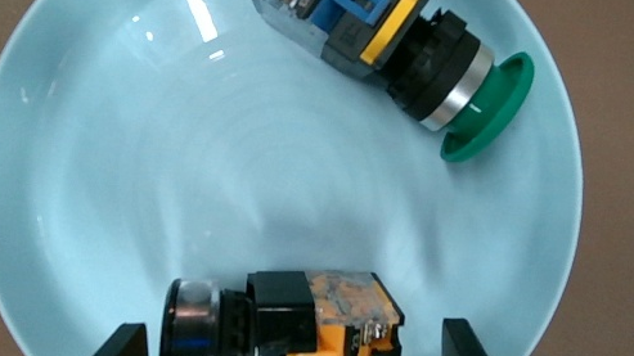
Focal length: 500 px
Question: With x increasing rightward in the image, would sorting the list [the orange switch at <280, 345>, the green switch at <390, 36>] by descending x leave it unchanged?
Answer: no

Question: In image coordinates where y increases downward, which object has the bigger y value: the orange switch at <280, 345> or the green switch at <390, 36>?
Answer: the orange switch

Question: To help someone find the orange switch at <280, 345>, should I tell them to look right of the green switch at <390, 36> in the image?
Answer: no

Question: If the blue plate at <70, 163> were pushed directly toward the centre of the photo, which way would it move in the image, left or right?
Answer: right

